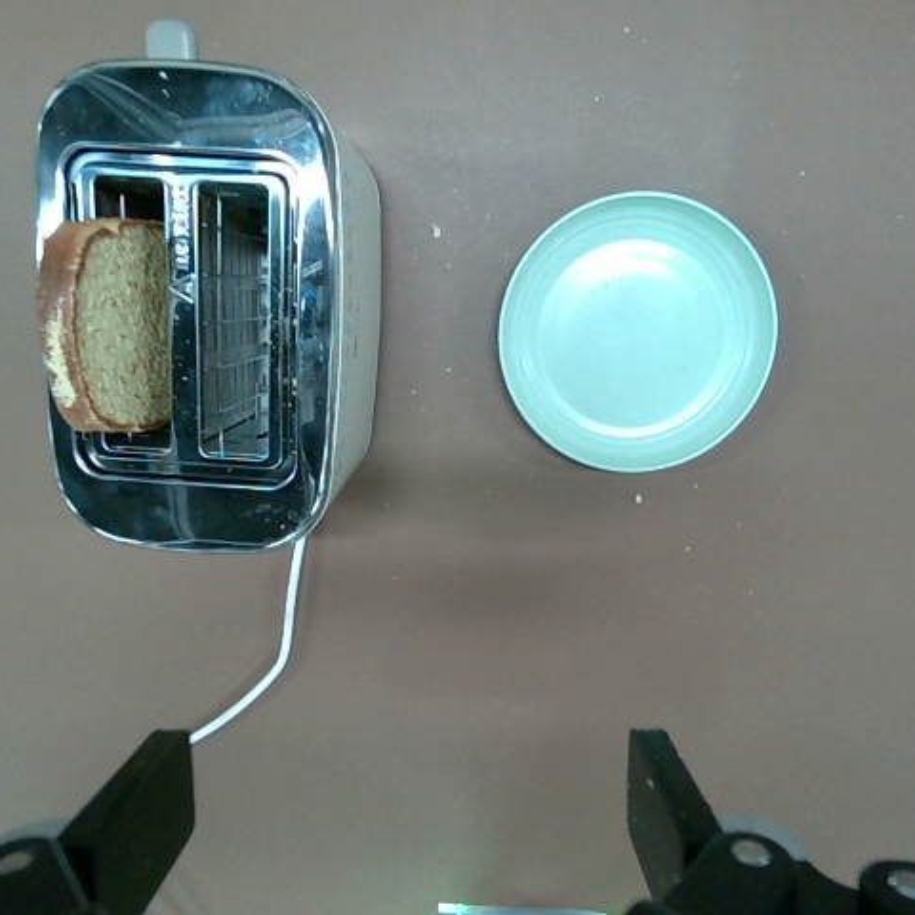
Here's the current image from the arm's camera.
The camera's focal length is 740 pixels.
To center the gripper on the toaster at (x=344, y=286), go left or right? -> left
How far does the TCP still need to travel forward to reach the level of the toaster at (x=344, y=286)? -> 230 millimetres
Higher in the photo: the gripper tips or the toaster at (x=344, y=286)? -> the toaster at (x=344, y=286)
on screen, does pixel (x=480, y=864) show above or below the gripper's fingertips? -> below
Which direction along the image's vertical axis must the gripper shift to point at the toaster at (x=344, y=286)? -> up
